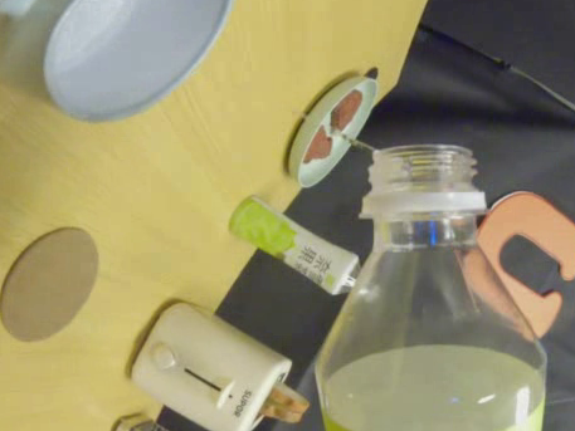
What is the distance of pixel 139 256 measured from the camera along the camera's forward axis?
493mm

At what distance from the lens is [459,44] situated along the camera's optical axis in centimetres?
92.3

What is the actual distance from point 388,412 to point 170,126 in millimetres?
407

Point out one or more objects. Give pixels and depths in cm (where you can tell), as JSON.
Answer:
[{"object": "cup", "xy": [126, 32]}, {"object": "round coaster", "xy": [49, 283]}, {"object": "uncapped bottle", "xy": [433, 383], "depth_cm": 8.1}]

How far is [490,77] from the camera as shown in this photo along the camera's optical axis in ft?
2.92

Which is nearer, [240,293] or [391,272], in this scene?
[391,272]

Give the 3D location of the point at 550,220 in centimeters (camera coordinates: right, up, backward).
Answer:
(59.5, 0.6, -79.4)

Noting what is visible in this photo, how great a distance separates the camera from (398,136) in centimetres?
86.2

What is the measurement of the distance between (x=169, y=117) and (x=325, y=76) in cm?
33.8

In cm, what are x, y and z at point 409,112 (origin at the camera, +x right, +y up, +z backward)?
(25.7, 27.7, -87.7)

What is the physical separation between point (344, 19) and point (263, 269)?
53.7 centimetres

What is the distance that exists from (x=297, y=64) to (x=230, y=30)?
0.640 feet

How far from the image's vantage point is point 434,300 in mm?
92

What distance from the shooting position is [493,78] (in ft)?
2.92

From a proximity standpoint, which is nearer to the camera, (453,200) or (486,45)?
(453,200)

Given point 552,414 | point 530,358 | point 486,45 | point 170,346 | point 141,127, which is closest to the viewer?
point 530,358

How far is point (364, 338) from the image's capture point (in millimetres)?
97

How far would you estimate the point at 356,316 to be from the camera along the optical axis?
0.10m
